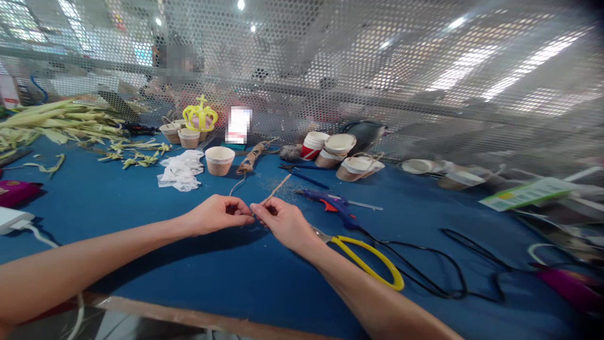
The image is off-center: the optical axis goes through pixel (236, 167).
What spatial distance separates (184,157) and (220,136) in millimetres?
255

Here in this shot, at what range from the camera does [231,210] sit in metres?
0.260

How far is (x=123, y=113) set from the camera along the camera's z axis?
0.643 meters

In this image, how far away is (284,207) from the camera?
0.228 m

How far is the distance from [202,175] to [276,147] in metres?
0.330

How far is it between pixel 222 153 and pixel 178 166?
0.123 metres

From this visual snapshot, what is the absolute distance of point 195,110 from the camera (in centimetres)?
48.0

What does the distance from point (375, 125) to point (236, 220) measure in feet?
1.728

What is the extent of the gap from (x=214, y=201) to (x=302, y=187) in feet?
0.887

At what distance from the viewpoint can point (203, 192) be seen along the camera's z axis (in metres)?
0.349

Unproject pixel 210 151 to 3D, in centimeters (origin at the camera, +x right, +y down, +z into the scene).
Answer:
(-6.4, -5.3, 36.9)

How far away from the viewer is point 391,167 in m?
0.572

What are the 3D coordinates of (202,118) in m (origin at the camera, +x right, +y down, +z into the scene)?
(-0.105, -0.200, 0.459)

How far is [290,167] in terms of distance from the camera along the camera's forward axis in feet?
1.580

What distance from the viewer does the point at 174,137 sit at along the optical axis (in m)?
0.502

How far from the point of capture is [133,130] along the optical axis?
56.7 cm

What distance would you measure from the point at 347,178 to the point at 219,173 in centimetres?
37.2

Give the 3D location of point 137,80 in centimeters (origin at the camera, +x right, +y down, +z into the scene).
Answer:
(-38.3, -44.4, 57.6)
